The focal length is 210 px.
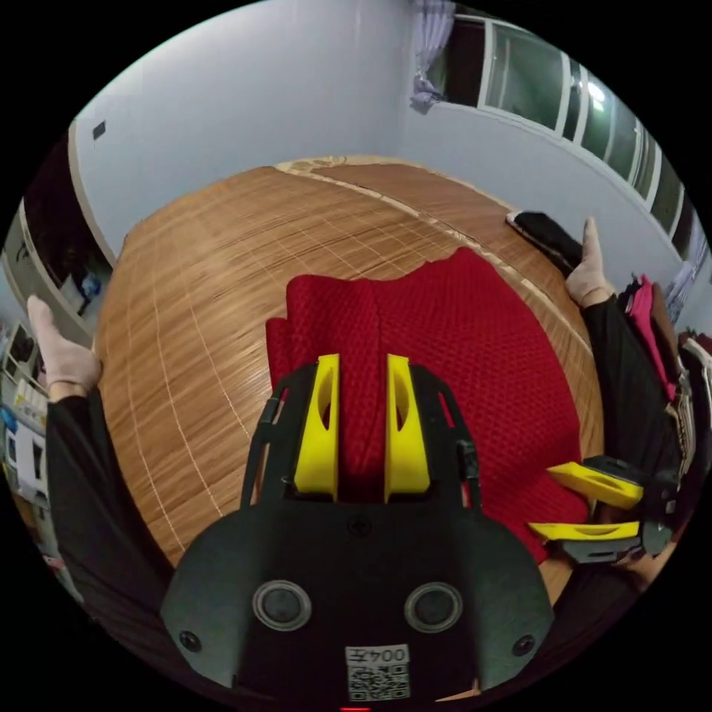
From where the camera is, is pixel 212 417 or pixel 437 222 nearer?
pixel 212 417

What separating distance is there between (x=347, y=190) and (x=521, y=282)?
0.583 metres

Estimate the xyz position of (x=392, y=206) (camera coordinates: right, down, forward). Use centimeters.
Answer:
(9.6, -43.8, 48.5)

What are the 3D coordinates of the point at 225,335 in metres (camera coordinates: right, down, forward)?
(-0.180, -0.036, 0.246)

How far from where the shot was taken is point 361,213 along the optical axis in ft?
1.452

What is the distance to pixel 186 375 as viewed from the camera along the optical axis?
0.697 feet

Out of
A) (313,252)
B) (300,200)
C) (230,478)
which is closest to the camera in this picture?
(230,478)

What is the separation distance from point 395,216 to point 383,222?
0.065 m

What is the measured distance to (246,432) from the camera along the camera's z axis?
0.191 metres

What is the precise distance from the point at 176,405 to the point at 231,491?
0.125 meters

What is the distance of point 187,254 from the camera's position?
34.6cm

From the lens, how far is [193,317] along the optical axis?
0.258 m

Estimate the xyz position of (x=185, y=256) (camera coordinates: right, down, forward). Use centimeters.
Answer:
(-39.8, -24.3, 34.2)

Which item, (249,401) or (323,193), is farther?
(323,193)

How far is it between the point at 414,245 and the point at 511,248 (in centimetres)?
34.1

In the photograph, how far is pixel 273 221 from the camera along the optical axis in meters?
0.411

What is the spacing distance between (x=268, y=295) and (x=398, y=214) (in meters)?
0.407

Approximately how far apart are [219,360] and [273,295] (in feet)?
0.399

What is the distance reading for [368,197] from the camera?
0.510m

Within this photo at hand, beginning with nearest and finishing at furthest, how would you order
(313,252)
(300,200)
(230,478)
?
(230,478) → (313,252) → (300,200)

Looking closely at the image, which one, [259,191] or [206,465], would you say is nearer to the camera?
[206,465]

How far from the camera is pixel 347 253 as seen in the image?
0.346 metres

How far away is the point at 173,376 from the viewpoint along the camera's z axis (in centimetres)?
20.9
